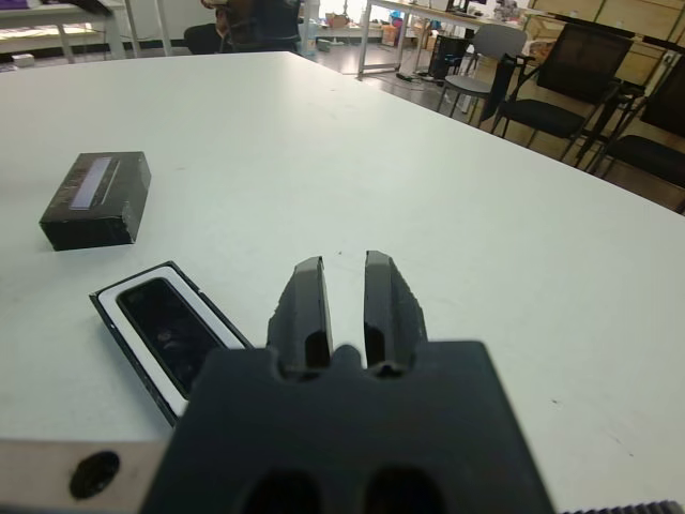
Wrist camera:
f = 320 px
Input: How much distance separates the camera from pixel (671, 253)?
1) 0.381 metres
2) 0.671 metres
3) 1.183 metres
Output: 1) 0.381 metres
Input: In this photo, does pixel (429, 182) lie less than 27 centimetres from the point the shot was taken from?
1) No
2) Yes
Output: 1) No
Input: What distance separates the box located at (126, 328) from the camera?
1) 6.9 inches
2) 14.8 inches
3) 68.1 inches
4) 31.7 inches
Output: 1) 6.9 inches
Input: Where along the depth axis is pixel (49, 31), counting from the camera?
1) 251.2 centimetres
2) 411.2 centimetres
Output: 1) 251.2 centimetres
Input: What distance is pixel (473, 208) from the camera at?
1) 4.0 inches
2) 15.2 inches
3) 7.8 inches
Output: 2) 15.2 inches
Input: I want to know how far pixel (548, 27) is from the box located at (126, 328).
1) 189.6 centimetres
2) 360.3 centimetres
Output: 2) 360.3 centimetres
